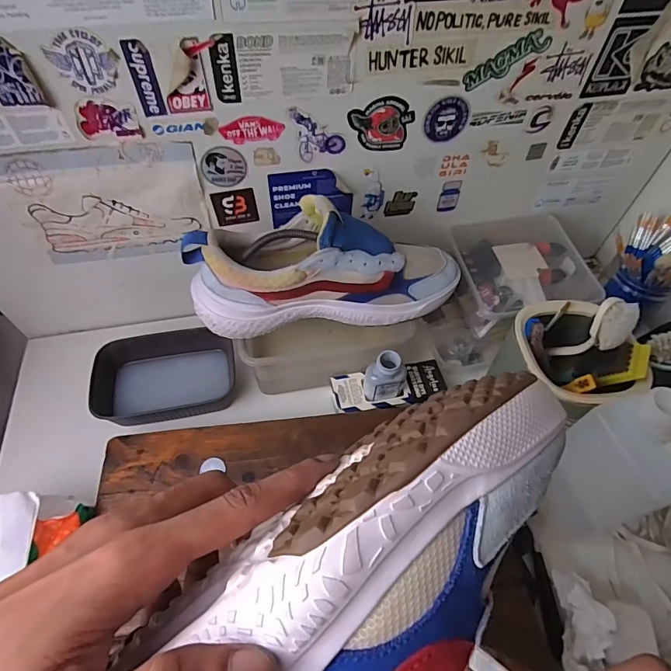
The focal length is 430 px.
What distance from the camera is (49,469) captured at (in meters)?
0.55

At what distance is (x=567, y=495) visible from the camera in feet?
1.42

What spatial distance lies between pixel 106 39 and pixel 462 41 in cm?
31.4

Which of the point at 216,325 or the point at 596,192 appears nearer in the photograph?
the point at 216,325

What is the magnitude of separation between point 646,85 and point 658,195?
180 millimetres

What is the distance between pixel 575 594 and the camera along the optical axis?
40.8 centimetres

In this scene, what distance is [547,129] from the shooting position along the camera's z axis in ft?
1.66

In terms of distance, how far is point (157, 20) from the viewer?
34.5 cm

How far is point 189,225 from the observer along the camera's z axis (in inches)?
20.01

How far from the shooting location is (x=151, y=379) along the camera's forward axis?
573mm

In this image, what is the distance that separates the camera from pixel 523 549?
0.46 meters

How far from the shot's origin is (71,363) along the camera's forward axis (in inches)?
23.44

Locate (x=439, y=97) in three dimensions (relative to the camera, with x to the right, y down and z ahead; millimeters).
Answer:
(108, -247, 448)

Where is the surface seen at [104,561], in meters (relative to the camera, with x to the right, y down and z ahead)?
(-0.084, 0.082, 0.157)

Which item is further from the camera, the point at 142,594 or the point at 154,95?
the point at 154,95

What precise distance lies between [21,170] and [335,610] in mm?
484

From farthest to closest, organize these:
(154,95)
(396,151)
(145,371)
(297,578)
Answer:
(145,371) > (396,151) > (154,95) > (297,578)

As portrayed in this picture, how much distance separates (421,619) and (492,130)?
1.651 ft

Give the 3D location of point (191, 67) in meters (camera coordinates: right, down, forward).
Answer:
(-0.127, -0.235, 0.379)

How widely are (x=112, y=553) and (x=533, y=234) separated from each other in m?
0.61

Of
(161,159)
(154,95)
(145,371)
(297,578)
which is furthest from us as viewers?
(145,371)

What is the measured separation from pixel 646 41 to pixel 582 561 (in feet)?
1.79

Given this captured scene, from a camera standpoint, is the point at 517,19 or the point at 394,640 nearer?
the point at 394,640
